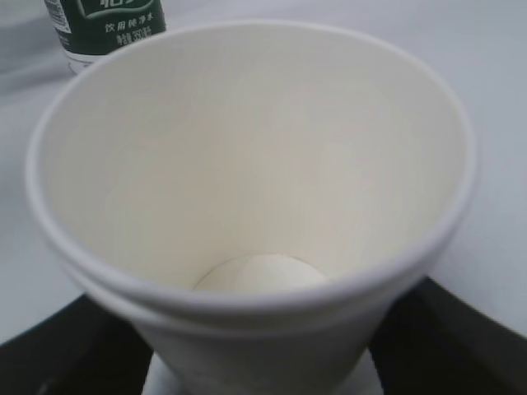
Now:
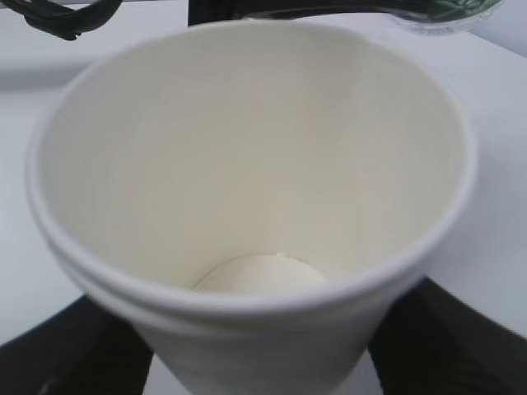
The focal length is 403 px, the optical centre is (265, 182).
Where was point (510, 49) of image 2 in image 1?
out of view
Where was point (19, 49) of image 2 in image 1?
out of view
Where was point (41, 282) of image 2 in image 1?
out of view
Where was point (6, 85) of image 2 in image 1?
out of view
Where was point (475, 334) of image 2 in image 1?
on the gripper
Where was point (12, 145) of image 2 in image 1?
out of view
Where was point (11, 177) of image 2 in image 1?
out of view
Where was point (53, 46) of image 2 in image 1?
out of view
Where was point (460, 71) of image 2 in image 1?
out of view
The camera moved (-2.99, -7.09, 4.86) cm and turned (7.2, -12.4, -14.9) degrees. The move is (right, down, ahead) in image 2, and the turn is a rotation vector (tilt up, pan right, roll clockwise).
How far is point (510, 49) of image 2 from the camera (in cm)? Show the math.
In image 1: out of view, so can't triangulate
Depth by eye ~ 46.4 cm
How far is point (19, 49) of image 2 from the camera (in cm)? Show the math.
In image 1: out of view, so can't triangulate
Depth by eye ~ 41.8 cm
